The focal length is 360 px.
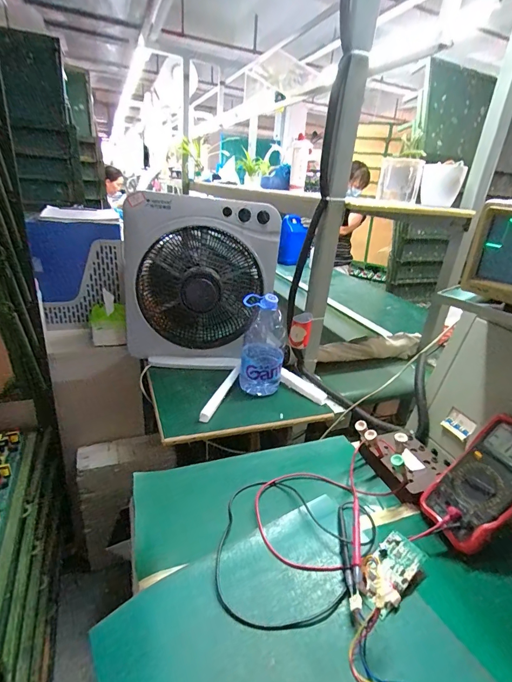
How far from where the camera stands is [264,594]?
0.428m

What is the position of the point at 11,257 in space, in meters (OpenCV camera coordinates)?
(-0.560, -0.192, 0.823)

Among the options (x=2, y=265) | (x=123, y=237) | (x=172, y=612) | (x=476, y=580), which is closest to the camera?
(x=172, y=612)

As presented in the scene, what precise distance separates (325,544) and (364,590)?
0.072 m

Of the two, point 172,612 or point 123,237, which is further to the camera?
point 123,237

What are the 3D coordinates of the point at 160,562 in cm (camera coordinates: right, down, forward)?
(-12.3, 28.6, 46.0)

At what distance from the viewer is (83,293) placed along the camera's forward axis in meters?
1.162

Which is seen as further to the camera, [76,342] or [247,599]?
[76,342]

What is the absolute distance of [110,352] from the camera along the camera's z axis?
1067 mm

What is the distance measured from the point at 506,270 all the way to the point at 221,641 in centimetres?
58.7

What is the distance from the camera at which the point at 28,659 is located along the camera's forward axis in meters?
0.759

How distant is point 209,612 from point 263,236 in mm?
764

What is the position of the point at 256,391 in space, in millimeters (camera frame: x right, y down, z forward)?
(1, 125, 885)

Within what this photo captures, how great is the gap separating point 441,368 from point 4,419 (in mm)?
1110

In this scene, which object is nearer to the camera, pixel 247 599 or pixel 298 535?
pixel 247 599

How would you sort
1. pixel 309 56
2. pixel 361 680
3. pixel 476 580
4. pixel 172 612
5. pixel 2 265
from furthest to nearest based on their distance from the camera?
pixel 309 56, pixel 2 265, pixel 476 580, pixel 172 612, pixel 361 680

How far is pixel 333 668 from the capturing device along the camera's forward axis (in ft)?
1.197

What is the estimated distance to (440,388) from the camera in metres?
0.686

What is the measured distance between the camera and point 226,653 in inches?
14.80

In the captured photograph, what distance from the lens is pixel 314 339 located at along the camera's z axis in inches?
39.28

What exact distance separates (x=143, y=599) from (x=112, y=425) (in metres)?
0.795

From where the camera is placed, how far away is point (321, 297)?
91.1 cm

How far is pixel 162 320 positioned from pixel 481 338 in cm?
74.7
